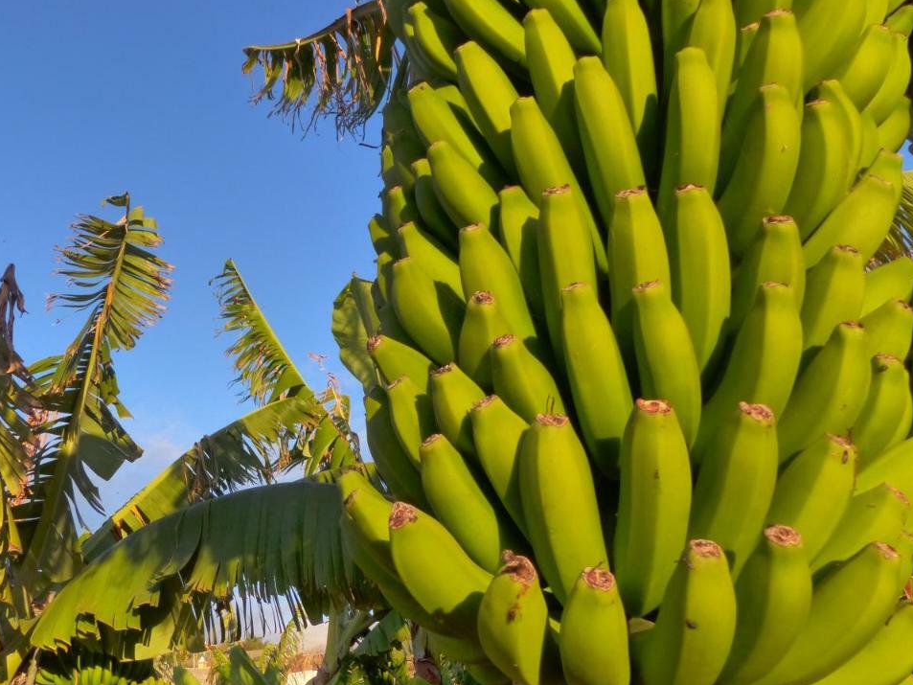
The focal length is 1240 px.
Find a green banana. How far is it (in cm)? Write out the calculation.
Pixel: (651, 505)
Edges: (640, 615), (658, 401)
Apparent size = √((658 - 640)² + (615 - 401)²) = 215 px
True size ≈ 11.5 cm
Distance from the camera = focal length · true size / apparent size = 1240 · 11.5 / 215 = 66.3 cm
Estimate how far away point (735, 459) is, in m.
0.65
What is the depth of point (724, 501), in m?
0.66
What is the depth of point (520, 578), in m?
0.65
